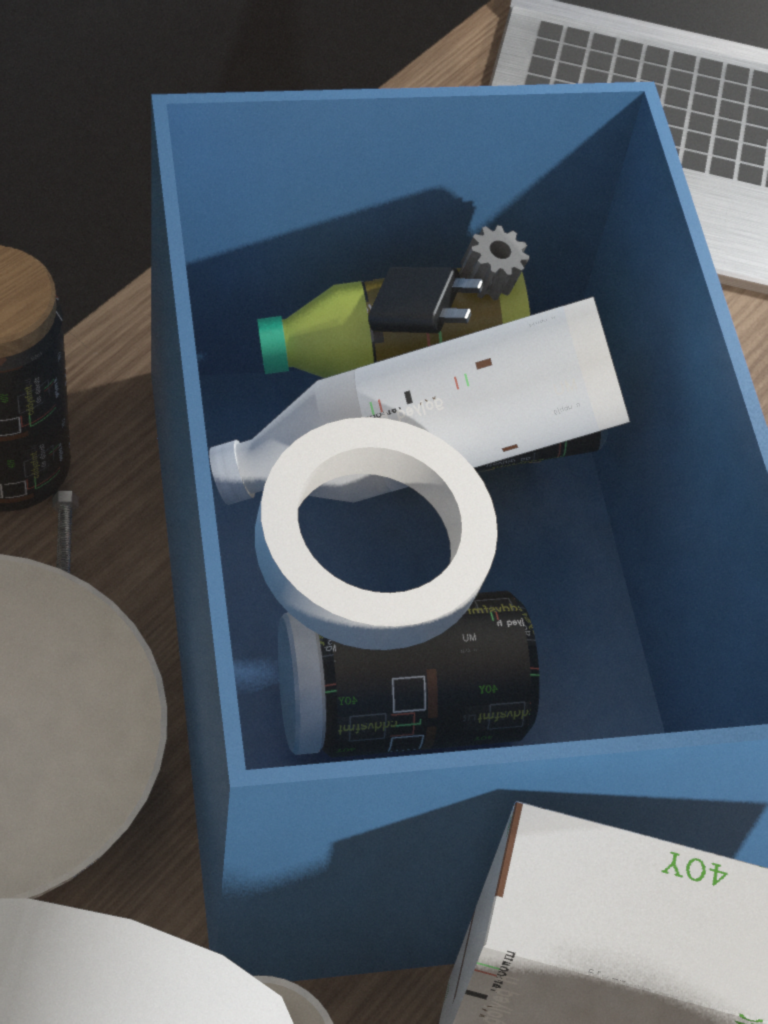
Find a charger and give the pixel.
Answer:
(420,300)

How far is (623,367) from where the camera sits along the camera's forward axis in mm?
1024

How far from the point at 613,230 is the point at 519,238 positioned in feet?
0.17

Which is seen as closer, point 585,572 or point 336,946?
point 336,946

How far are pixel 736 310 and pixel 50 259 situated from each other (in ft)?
1.88

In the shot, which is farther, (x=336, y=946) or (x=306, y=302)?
(x=306, y=302)

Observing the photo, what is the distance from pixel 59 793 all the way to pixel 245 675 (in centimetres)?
11.7

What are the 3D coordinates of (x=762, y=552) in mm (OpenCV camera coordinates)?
(171, 18, 837)

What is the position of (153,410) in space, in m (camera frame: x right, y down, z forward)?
(-0.135, -0.059, 1.083)

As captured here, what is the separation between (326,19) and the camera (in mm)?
1605

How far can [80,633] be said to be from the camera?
37.69 inches

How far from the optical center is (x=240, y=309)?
3.457ft

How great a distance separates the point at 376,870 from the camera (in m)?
0.80

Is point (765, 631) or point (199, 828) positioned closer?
point (765, 631)

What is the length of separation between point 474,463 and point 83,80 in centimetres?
60.6

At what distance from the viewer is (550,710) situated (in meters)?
0.99

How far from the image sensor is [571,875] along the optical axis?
28.53 inches

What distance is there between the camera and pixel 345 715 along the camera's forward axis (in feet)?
2.99
